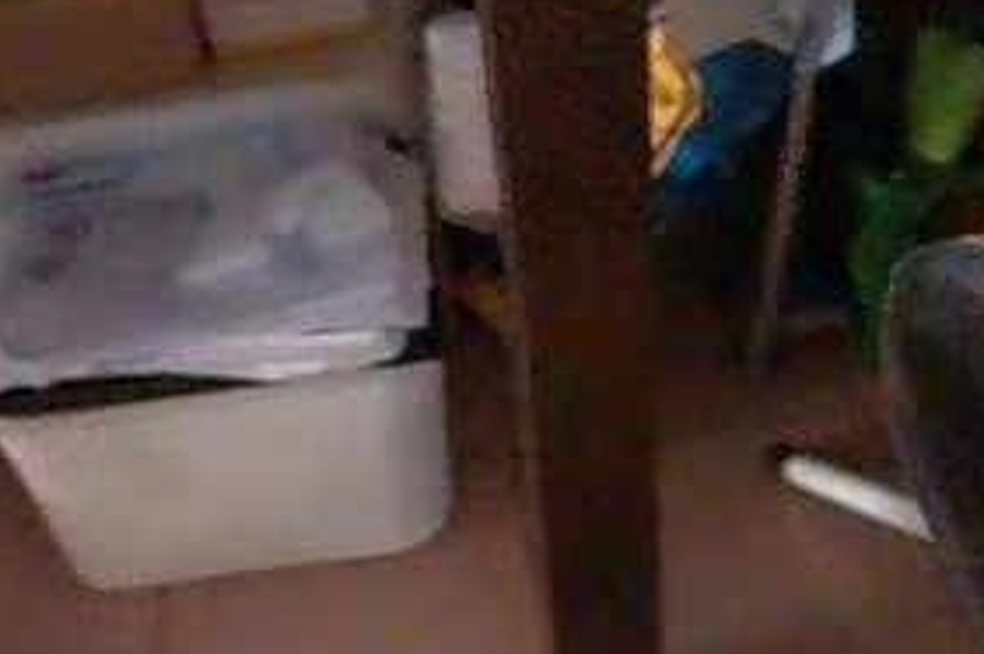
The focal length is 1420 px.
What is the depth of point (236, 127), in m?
1.095
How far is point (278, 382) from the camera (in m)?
0.952
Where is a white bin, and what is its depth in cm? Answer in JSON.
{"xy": [323, 466], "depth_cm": 102.0}
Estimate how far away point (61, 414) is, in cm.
96.7
